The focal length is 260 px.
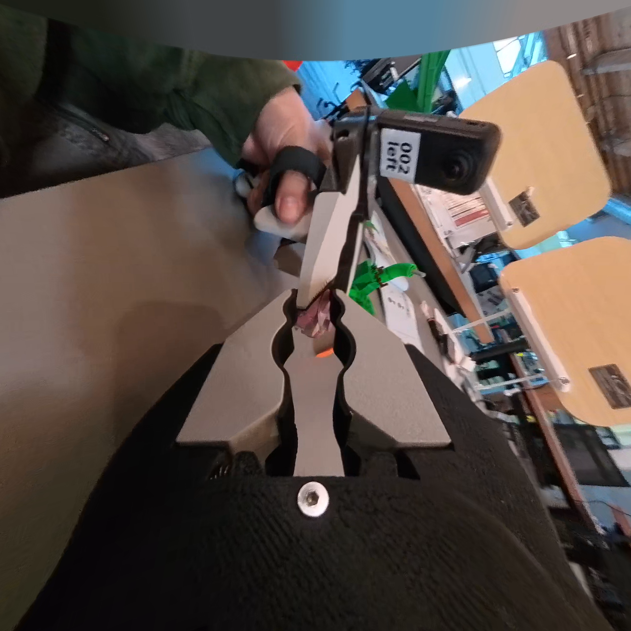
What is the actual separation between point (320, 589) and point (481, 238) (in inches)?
35.83

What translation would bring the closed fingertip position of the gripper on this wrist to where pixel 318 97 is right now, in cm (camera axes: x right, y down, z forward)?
(3.6, -278.4, 324.4)

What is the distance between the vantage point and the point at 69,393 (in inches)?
3.91

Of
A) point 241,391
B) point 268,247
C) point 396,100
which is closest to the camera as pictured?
point 241,391

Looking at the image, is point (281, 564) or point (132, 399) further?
point (132, 399)

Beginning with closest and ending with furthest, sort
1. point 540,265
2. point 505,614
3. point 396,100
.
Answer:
point 505,614 < point 540,265 < point 396,100

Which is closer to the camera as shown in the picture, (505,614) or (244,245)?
(505,614)

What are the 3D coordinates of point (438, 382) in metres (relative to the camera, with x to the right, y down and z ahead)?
(0.037, 0.020, 0.080)

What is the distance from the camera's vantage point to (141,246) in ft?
0.467

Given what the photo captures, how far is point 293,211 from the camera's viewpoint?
151 mm

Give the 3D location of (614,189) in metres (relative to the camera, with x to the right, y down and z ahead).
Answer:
(5.512, -2.321, 4.887)

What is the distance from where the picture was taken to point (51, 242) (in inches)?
4.42

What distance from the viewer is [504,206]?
58.6 cm

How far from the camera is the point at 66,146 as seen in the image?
0.217 m

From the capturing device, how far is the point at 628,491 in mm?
2630

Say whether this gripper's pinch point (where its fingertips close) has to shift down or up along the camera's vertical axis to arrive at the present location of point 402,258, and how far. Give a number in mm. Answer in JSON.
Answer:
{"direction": "up", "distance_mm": 117}

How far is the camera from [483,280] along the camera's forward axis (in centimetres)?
314.7

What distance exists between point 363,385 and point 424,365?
0.075 ft

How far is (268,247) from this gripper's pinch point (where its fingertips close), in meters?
0.099

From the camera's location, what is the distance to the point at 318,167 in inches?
6.19

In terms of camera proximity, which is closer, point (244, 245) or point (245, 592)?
point (245, 592)

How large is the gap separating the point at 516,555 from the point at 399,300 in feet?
1.364

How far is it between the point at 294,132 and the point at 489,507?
0.209 m

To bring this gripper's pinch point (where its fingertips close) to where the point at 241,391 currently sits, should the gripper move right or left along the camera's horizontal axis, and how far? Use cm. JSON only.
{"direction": "left", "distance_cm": 2.1}

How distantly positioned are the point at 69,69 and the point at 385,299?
373 millimetres

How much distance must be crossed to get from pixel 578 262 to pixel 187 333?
733 millimetres

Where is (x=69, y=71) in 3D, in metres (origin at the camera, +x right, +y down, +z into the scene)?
(-0.168, -0.167, 0.180)
